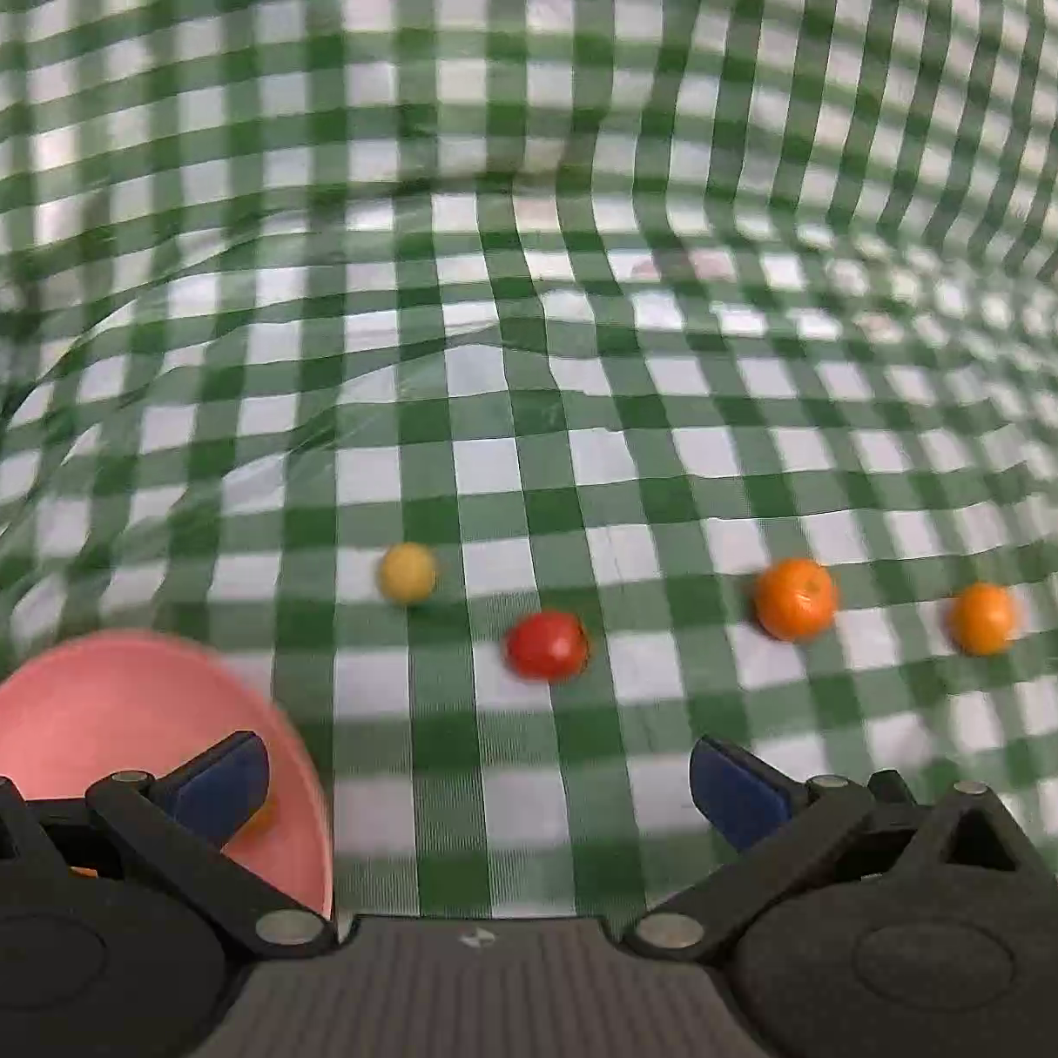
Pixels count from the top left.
Prompt: Would a gripper entering from the right border of the photo reach the pink plate at pixel (100, 705) sooner than one entering from the left border?
Response: No

Prompt: Placing cropped thumbnails of the small yellow fruit at pixel (410, 568) and the small orange fruit at pixel (797, 595) side by side in their original left-to-right order, which would be at the right end, the small orange fruit at pixel (797, 595) or the small yellow fruit at pixel (410, 568)?
Response: The small orange fruit

Prompt: If the box drawn around the small orange fruit at pixel (797, 595) is expanded until it covers the small yellow fruit at pixel (410, 568) too, which vertical edge of the box stays where it was, the right or left one?
Response: Right

Prompt: Where should a text box go to avoid covering the pink plate at pixel (100, 705), left or right?
Response: Right

